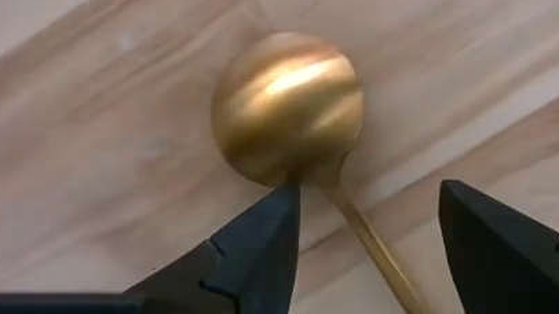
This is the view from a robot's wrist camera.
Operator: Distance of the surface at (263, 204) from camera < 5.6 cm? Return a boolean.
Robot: False
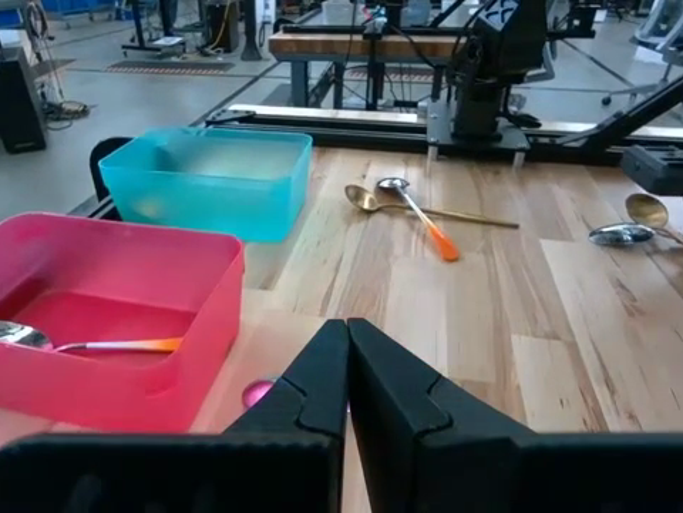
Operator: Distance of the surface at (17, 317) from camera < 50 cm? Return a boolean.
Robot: True
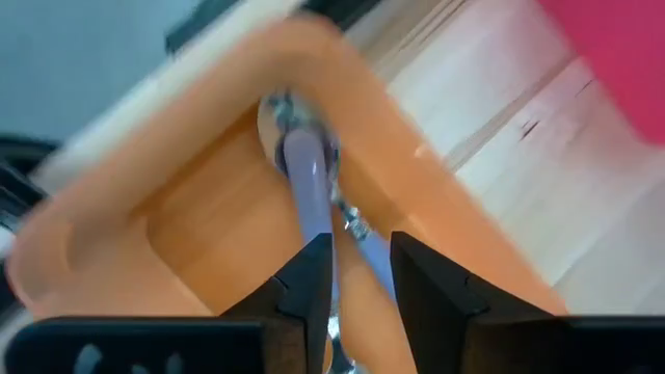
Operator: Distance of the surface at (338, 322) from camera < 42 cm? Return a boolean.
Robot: True
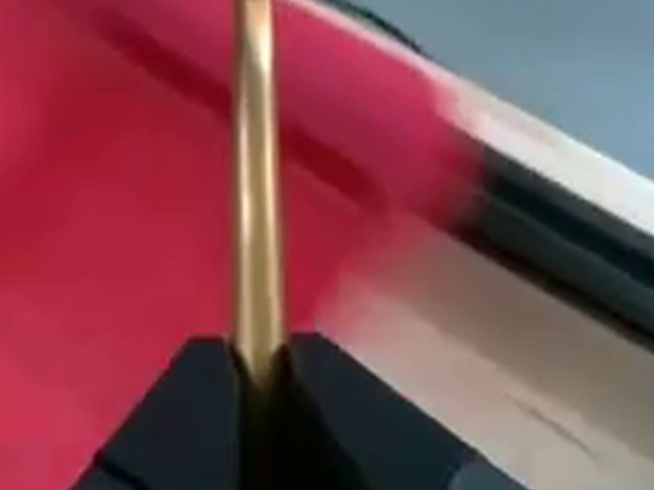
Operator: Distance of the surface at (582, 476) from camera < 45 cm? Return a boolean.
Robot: True
